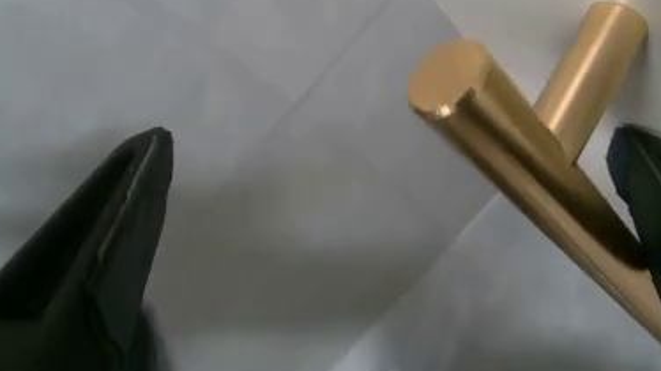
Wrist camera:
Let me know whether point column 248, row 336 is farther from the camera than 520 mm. yep
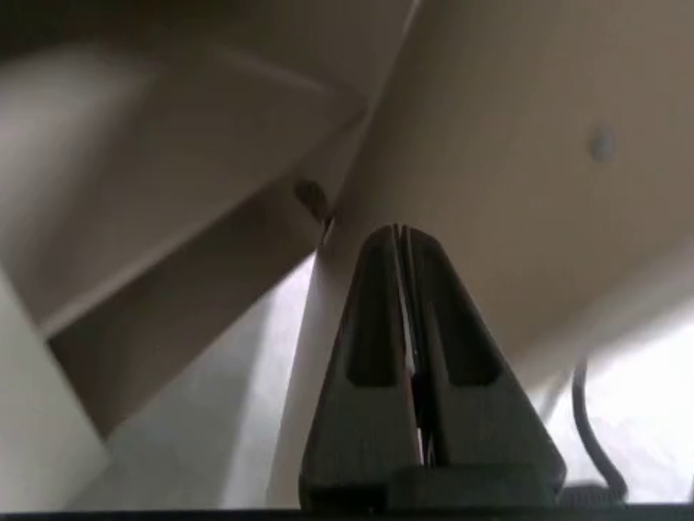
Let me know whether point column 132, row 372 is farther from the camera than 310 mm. yep
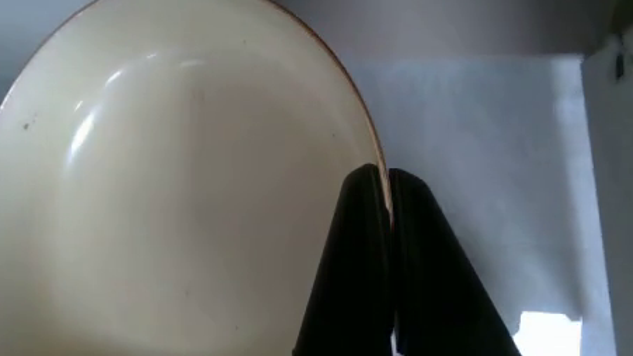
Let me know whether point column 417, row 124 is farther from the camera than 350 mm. yep
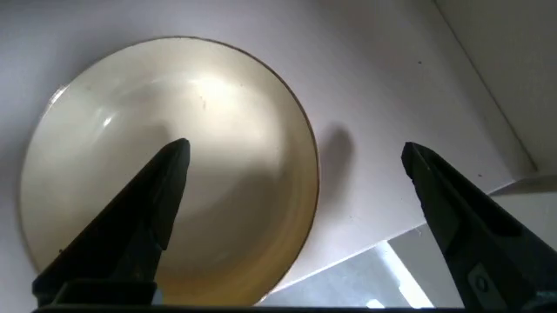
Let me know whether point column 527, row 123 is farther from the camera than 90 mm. yep
